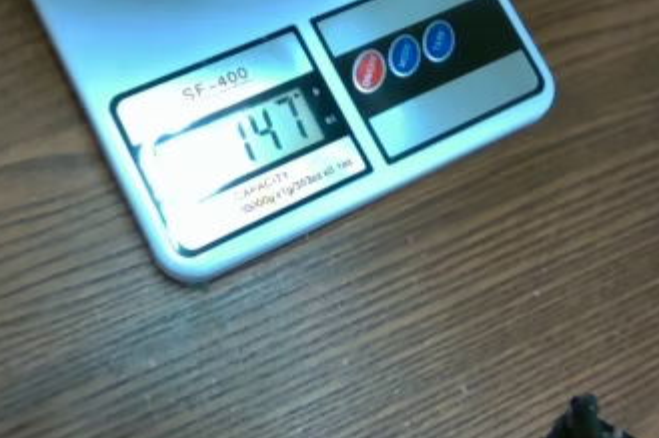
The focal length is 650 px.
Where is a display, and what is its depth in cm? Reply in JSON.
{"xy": [211, 155], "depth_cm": 20.3}
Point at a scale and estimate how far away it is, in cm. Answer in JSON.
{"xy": [299, 69], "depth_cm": 21.4}
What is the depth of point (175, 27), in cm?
21.2
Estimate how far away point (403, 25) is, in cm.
22.3
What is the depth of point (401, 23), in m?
0.223
